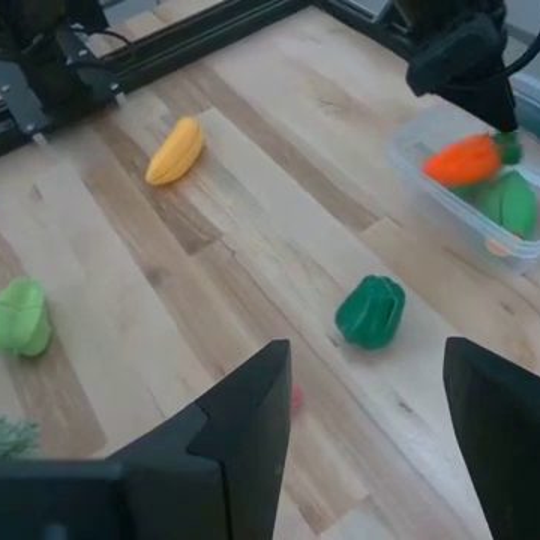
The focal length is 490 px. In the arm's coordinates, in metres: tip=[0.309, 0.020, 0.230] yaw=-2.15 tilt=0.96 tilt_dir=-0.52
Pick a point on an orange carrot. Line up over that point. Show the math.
Orange carrot: pixel (465, 164)
Where the gripper would land: (374, 519)
Gap right in the picture: about 0.094 m
Gap up in the picture: about 0.266 m
Picture right, in the arm's axes = (cos(yaw), sin(yaw)) = (cos(-2.15), sin(-2.15)) = (-0.547, -0.837)
Picture up, in the arm's axes = (-sin(yaw), cos(yaw)) = (0.837, -0.547)
Move = gap right * picture right + gap up * picture up = 0.094 * (-0.547, -0.837) + 0.266 * (0.837, -0.547) = (0.171, -0.224) m
New position = tip + move = (0.309, 0.020) + (0.171, -0.224) = (0.480, -0.204) m
Distance to move = sqrt(0.171^2 + (-0.224)^2) = 0.282 m
Already lined up (within 0.02 m)? 0.282 >= 0.02, so no
